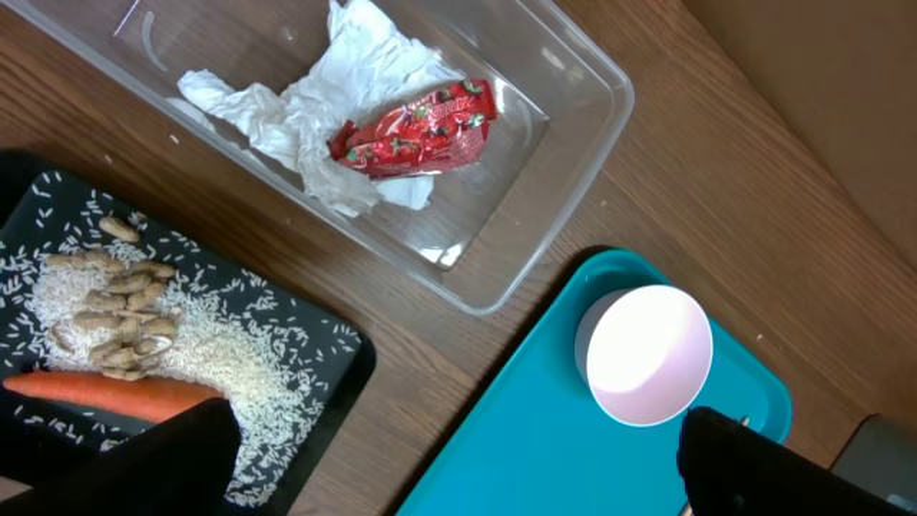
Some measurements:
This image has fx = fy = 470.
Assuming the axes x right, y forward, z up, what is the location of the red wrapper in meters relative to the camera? (-0.023, 0.310, 0.082)
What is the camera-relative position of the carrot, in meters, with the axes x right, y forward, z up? (-0.216, 0.321, -0.098)
